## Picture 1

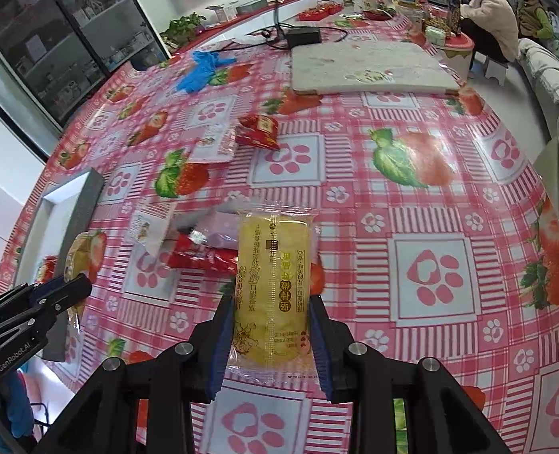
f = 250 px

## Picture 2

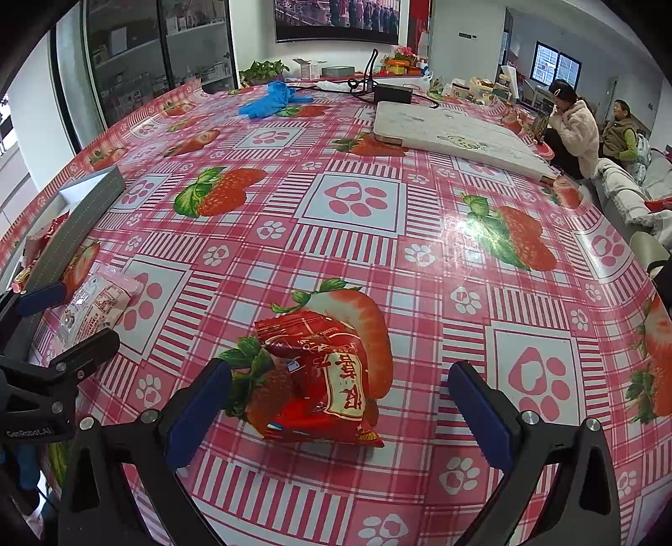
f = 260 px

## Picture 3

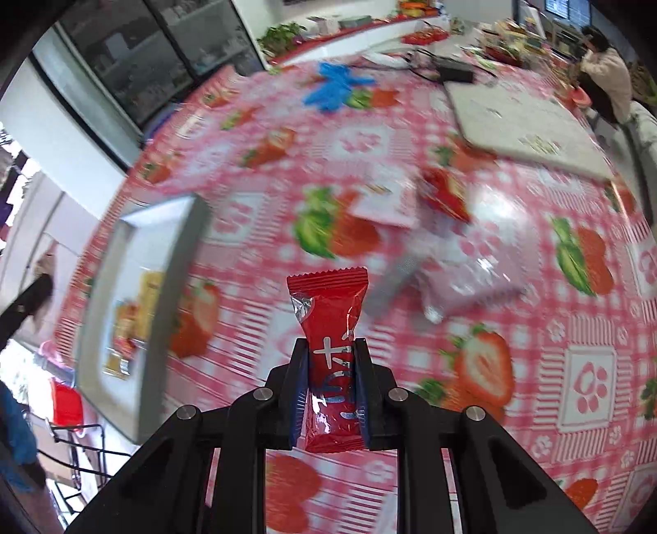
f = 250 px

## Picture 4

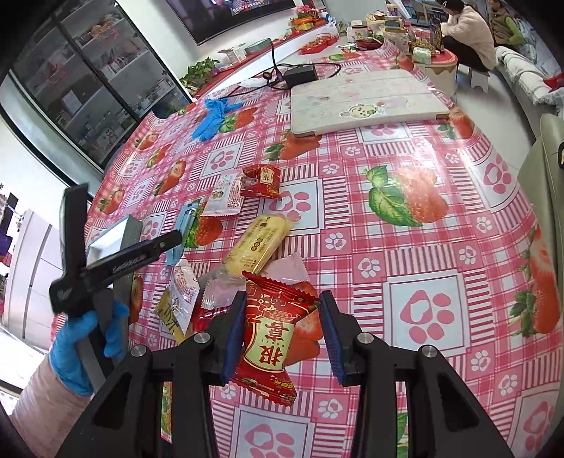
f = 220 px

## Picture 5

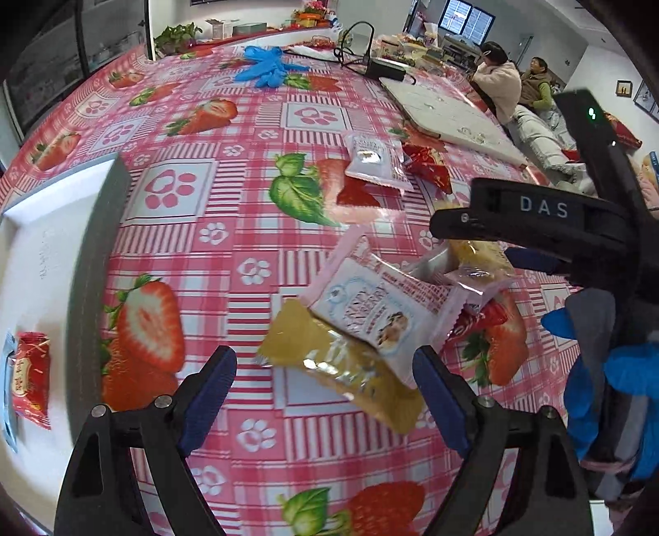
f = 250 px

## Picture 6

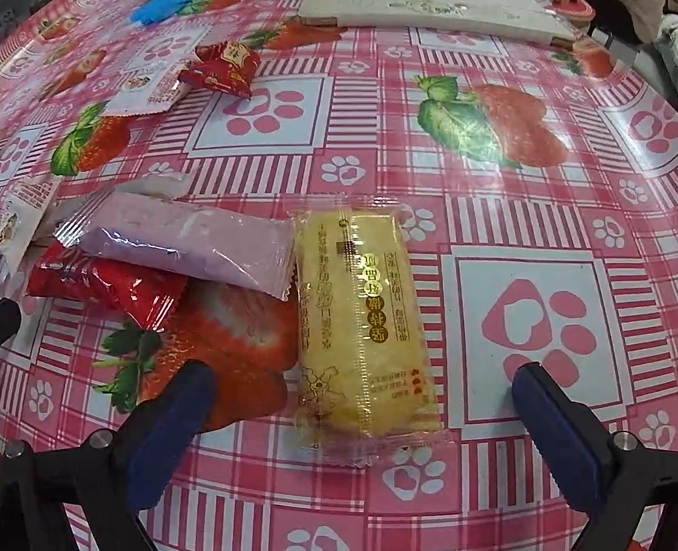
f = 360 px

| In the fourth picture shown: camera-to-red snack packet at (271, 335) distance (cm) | 10 |
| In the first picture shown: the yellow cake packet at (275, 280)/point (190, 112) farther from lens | point (190, 112) |
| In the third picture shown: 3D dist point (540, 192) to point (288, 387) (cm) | 29 |
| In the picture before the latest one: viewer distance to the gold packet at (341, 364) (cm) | 12 |
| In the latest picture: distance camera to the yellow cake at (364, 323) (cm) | 11 |
